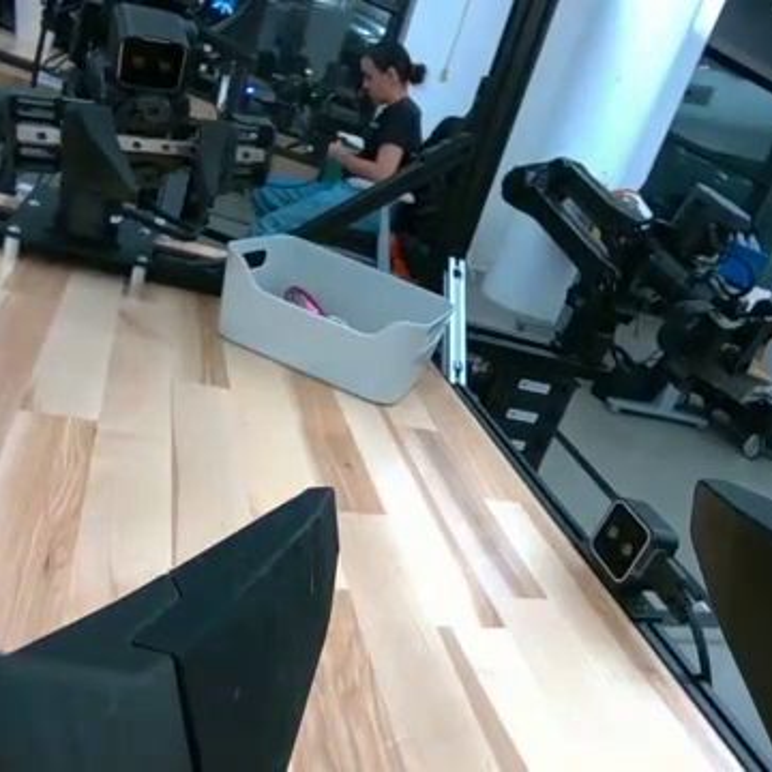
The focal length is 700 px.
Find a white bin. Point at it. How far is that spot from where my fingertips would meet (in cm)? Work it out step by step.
Where the fingertips would meet: at (515, 514), depth ≈ 11.0 cm
White bin: at (369, 354), depth ≈ 57.3 cm
Ahead = object depth − fingertip depth = 57.3 − 11.0 = 46.3 cm
Right of the fingertips ≈ -7.7 cm
Down from the fingertips ≈ -5.0 cm
Total distance = √(ahead² + right² + down²) = √(46.3² + (-7.7)² + (-5.0)²) = 47.2 cm
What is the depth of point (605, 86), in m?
4.110
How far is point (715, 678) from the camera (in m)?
0.412
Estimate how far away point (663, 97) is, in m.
4.173
